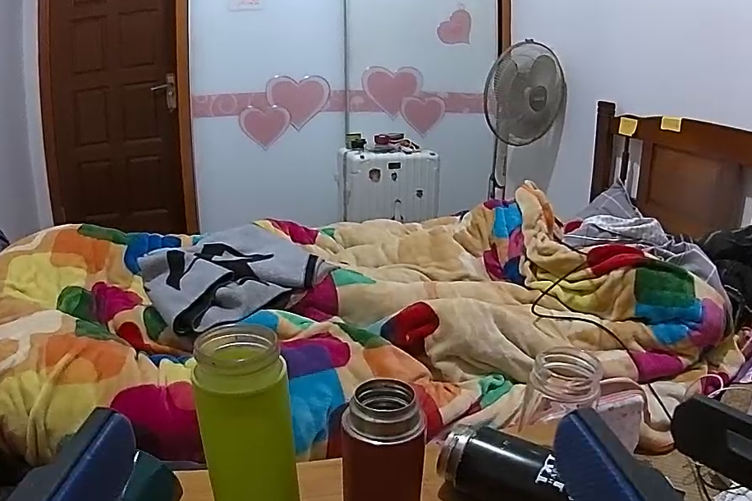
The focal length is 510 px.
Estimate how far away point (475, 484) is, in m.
0.376
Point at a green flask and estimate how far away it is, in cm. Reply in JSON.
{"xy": [249, 443], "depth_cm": 30.2}
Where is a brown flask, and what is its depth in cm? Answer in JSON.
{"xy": [382, 461], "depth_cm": 32.8}
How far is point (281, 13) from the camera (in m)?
2.041
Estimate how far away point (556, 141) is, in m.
2.023
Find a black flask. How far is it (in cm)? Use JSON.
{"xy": [518, 473], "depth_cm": 35.9}
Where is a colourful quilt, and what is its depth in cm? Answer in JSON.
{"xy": [345, 304], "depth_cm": 91.9}
